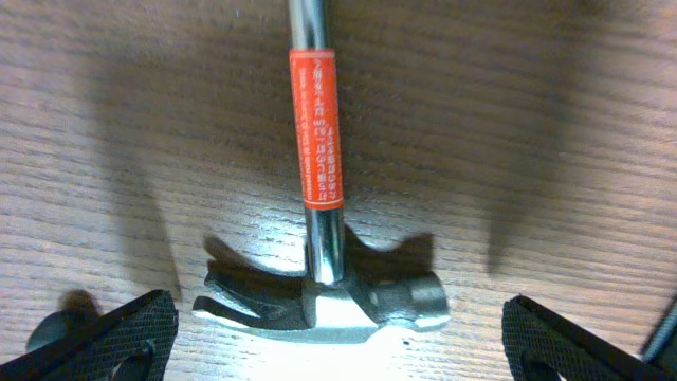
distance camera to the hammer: 9cm.
